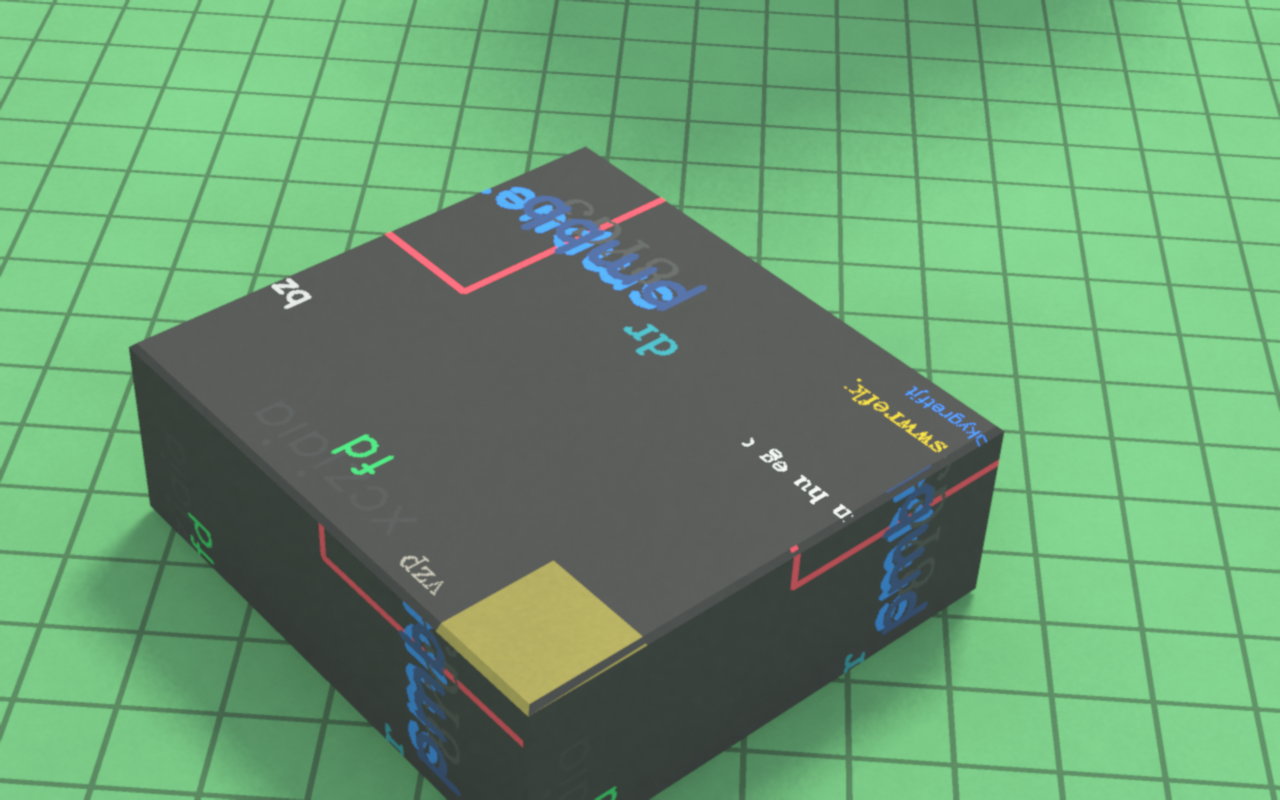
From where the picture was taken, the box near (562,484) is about 27.9 cm away.
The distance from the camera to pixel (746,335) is 30.4 cm.
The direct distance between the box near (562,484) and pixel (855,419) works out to 4.0 cm.
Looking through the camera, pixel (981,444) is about 28.9 cm away.
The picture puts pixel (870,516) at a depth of 27.9 cm.
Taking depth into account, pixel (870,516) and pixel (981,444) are 2.0 cm apart.
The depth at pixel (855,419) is 29.1 cm.
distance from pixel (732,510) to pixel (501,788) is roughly 4.4 cm
